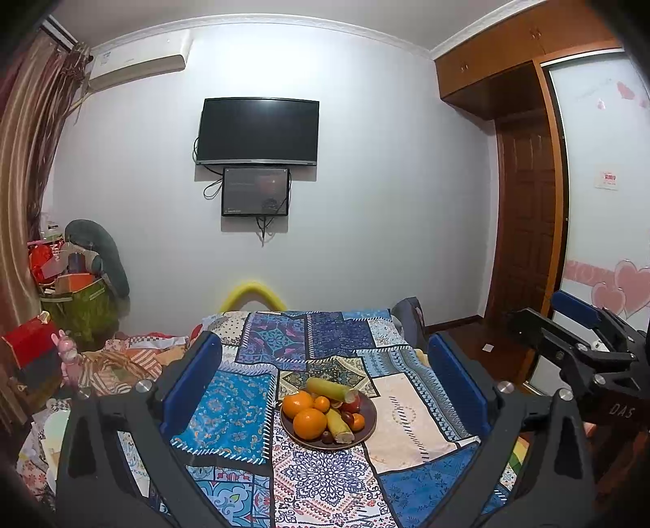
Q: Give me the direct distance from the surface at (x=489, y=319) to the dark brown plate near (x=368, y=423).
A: Straight line: 86.4 inches.
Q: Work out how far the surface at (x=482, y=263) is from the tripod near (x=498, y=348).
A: There isn't a tripod in this view.
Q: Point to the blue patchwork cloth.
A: (x=228, y=406)
